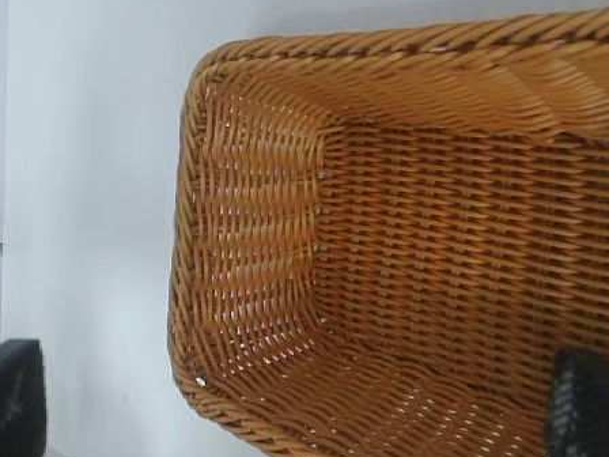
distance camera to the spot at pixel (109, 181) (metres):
0.599
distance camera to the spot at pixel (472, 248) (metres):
0.332
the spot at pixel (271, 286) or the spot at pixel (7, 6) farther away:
spot at pixel (7, 6)
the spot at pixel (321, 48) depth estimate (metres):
0.293
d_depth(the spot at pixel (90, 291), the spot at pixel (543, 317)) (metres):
0.323
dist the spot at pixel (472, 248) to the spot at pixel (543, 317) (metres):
0.045
